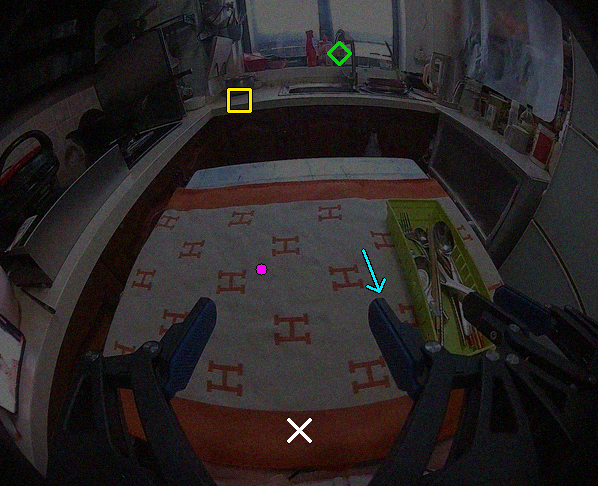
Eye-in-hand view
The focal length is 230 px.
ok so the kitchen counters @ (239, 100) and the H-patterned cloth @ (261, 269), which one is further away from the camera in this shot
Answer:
kitchen counters
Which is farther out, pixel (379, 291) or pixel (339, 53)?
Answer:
pixel (339, 53)
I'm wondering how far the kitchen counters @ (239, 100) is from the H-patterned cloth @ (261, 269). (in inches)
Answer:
36.1
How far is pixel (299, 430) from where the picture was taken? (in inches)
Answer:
7.2
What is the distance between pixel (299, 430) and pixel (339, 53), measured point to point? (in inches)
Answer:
66.0
